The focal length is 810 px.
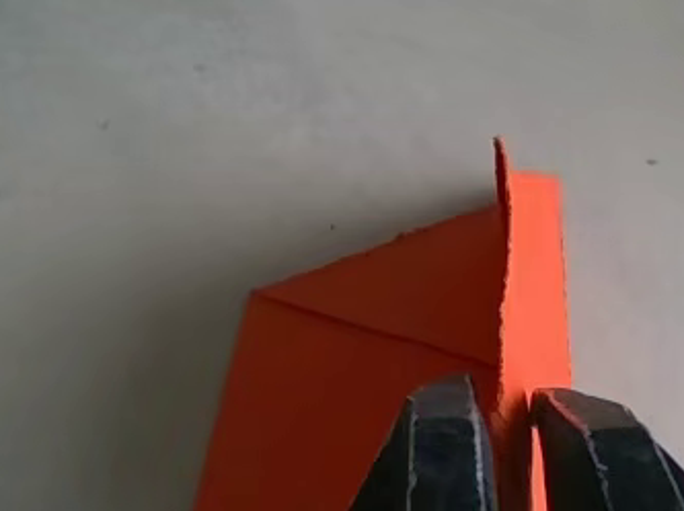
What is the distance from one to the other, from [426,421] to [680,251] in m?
0.163

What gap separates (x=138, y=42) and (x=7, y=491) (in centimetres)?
11.5

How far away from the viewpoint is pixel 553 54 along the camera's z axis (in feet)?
0.870

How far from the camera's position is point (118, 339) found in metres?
0.150

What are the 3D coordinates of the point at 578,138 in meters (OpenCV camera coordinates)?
(0.071, -0.035, 0.237)

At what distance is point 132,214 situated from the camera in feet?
0.557

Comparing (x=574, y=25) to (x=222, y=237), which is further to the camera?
(x=574, y=25)

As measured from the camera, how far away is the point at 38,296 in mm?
151

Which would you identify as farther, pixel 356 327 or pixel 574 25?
pixel 574 25

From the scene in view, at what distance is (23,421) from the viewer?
0.135 meters

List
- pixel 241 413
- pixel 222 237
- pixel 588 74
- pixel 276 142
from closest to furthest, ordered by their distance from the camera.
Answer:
pixel 241 413 < pixel 222 237 < pixel 276 142 < pixel 588 74

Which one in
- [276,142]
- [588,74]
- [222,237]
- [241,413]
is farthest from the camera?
[588,74]

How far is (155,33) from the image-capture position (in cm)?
20.7

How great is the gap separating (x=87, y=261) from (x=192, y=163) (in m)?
0.036

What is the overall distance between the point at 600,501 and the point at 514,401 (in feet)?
0.120

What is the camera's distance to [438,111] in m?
0.225

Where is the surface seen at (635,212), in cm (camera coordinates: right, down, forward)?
(8.4, -1.3, 22.3)

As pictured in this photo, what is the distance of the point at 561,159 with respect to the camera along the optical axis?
9.00 inches

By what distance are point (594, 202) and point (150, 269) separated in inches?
4.84

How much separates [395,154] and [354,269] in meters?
0.047

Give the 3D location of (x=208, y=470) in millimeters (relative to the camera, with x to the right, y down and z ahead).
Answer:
(-22, 36, 138)

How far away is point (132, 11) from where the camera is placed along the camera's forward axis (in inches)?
8.26
